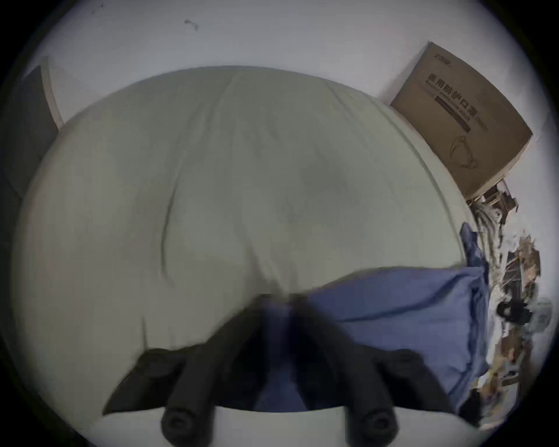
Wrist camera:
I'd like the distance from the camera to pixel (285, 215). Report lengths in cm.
approx. 13.2 centimeters
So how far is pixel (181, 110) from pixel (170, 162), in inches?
approx. 4.2 inches
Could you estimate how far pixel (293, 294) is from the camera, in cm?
approx. 10.8 centimeters
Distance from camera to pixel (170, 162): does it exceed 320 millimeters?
nope
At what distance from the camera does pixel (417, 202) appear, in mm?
approx. 205 millimeters
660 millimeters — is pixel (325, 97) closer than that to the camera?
yep
